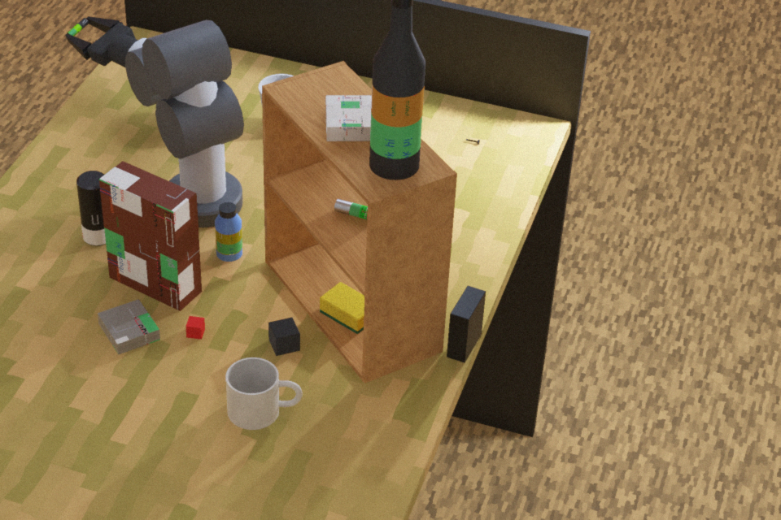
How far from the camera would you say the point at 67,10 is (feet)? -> 17 feet
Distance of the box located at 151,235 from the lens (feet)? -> 9 feet
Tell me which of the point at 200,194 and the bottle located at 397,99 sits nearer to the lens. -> the bottle located at 397,99
